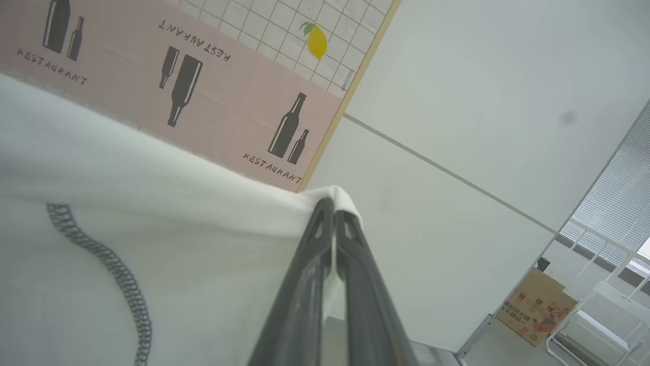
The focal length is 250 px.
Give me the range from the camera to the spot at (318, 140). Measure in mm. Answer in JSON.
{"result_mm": 712}

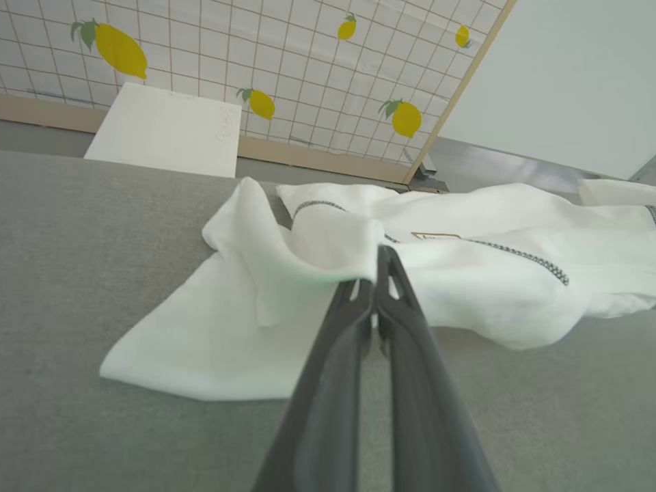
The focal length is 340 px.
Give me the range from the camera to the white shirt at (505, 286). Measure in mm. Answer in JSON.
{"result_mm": 136}

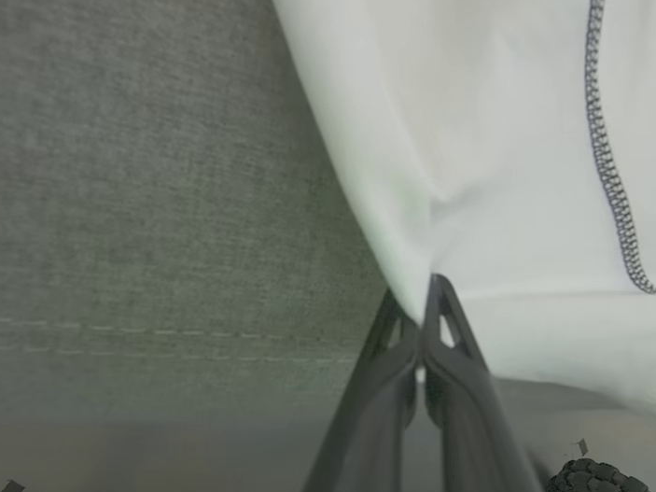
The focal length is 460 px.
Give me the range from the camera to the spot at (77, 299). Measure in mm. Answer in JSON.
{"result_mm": 110}

